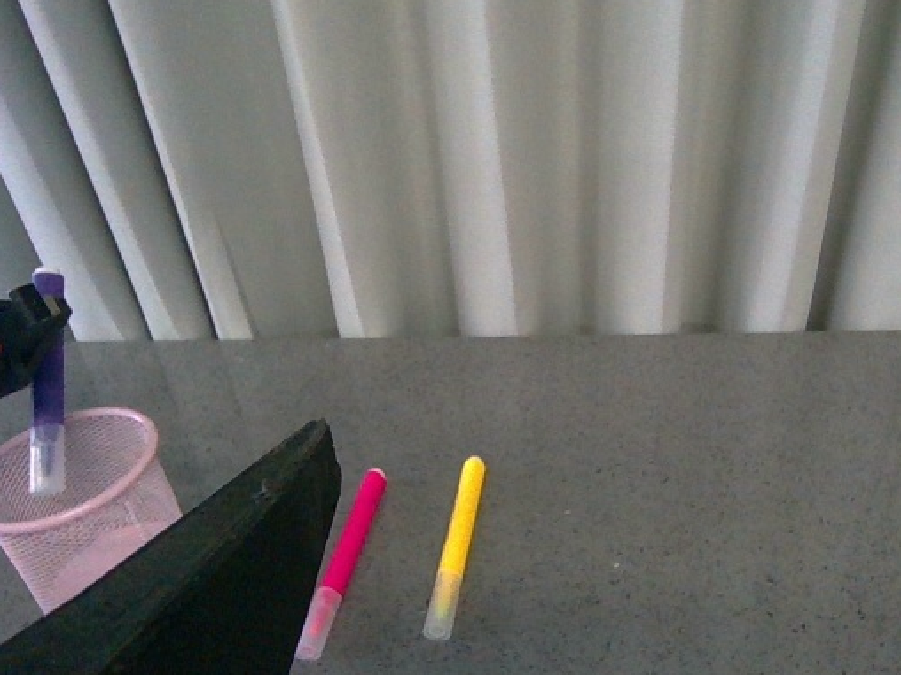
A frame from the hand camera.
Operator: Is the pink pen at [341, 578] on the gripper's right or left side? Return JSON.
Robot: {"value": "left"}
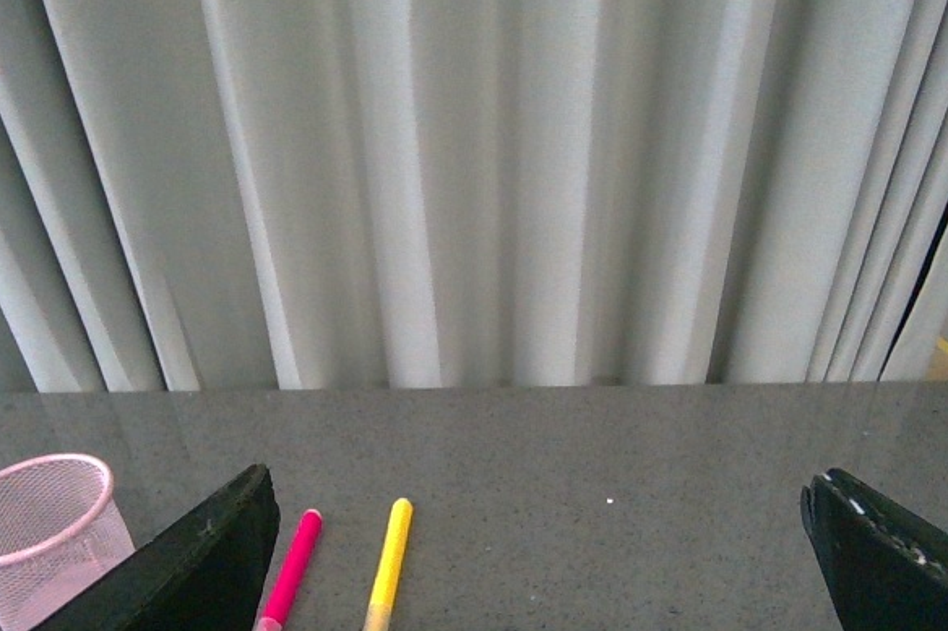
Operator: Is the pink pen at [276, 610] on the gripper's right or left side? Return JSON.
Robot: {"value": "left"}
